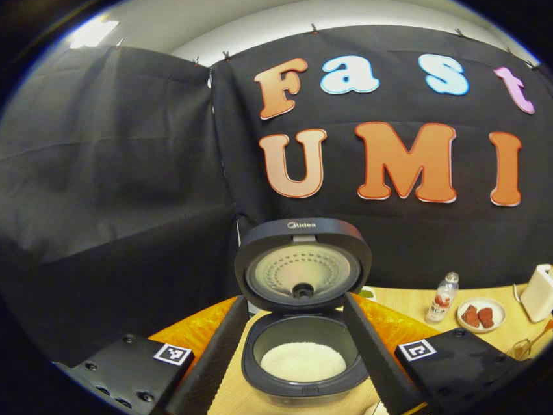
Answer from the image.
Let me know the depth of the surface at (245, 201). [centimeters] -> The depth is 106.4 centimeters.
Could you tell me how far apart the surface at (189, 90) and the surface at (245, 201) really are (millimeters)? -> ~778 millimeters
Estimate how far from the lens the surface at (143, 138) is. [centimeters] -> Approximately 65.7 centimeters.
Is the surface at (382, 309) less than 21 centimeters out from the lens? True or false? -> True.
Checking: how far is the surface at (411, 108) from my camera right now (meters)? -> Its depth is about 0.519 meters.
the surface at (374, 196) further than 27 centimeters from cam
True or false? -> True.
